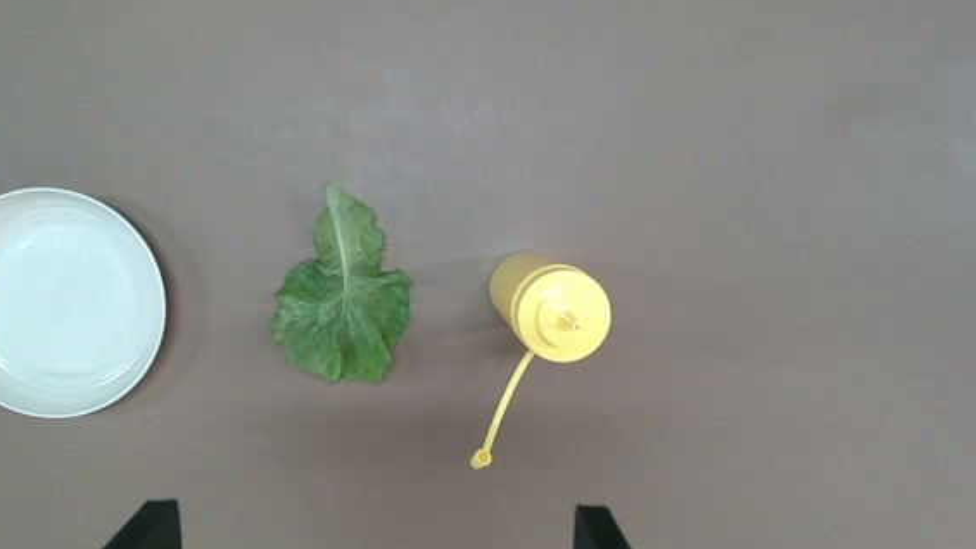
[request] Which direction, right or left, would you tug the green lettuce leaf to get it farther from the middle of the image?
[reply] left
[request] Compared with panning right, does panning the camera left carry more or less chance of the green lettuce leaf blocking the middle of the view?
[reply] more
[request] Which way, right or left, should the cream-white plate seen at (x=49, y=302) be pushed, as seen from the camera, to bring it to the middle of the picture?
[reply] right
